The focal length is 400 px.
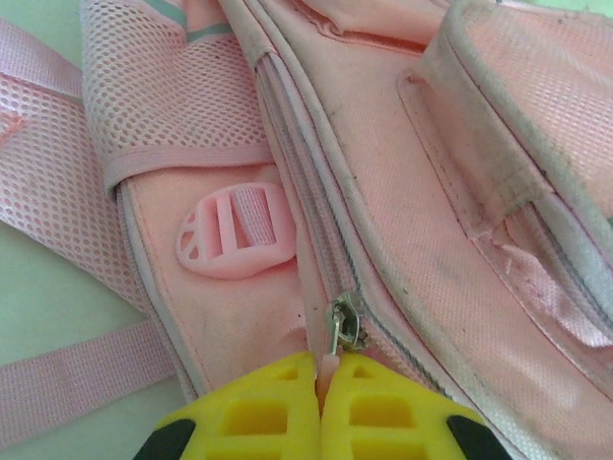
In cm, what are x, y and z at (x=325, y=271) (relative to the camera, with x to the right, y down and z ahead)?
(0.5, 1.0, 10.0)

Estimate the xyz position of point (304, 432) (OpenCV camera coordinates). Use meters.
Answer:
(0.000, 0.031, 0.060)

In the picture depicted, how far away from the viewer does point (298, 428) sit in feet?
0.20

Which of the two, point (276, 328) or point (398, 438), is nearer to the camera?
point (398, 438)

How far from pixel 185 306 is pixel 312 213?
0.156 feet

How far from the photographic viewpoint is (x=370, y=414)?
0.235 feet

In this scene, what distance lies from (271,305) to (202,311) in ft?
0.07

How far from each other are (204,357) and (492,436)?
0.260 ft

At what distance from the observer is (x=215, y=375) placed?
113 mm

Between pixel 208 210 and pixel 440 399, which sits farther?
pixel 208 210

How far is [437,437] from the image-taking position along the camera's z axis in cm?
5.8

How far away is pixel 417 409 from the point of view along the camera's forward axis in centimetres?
6.6

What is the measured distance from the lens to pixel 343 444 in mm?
57

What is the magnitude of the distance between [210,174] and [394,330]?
80mm

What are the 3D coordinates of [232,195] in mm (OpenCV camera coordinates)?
(-23, -11, 123)

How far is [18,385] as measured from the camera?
0.12m

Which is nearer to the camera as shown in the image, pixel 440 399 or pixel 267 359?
pixel 440 399

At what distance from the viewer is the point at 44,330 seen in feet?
0.44

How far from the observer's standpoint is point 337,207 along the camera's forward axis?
10.0 centimetres
